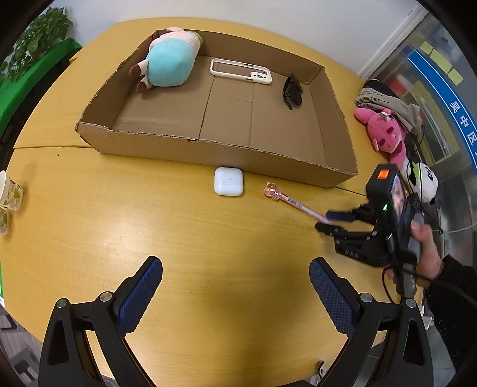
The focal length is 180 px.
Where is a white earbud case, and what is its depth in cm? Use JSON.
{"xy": [228, 185], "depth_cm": 25.3}
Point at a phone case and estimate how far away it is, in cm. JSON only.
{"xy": [240, 71], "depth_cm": 35.5}
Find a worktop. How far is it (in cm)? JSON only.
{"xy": [119, 226], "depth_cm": 21.3}
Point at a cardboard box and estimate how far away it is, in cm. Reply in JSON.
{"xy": [208, 148], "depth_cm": 21.3}
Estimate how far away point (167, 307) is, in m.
0.20
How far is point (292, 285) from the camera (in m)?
0.25
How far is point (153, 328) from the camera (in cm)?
18.6
